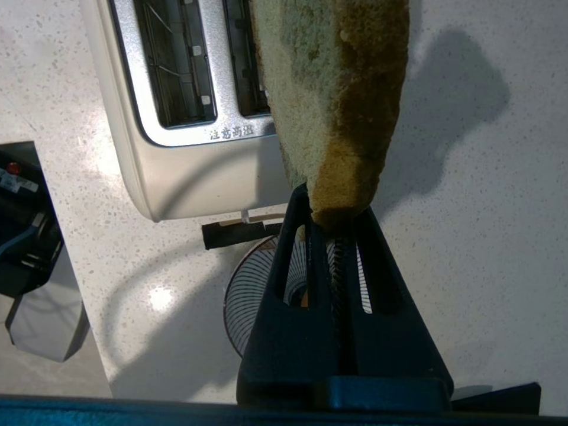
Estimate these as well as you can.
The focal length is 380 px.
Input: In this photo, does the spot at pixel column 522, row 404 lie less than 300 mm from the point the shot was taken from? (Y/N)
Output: N
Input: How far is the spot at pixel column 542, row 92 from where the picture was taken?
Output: About 403 mm.
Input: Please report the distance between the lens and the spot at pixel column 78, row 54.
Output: Estimated at 329 mm.
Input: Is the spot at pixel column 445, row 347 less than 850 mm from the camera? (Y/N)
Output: Y
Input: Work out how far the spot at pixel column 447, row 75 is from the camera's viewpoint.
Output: It's roughly 386 mm from the lens.
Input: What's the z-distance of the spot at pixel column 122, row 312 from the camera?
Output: Somewhere near 402 mm.
